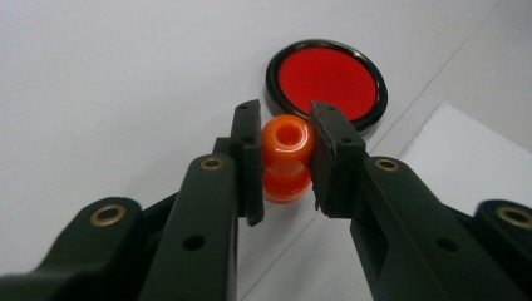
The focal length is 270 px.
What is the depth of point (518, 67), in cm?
19.5
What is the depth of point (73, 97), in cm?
14.3
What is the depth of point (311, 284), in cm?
11.1
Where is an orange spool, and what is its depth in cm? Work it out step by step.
Pixel: (286, 132)
Opposite edges: (288, 116), (288, 202)
Size in pixels = 202 - 116 = 86 px
True size ≈ 3.4 cm
Depth = focal length × true size / size in pixels = 270 × 3.4 / 86 = 10.7 cm
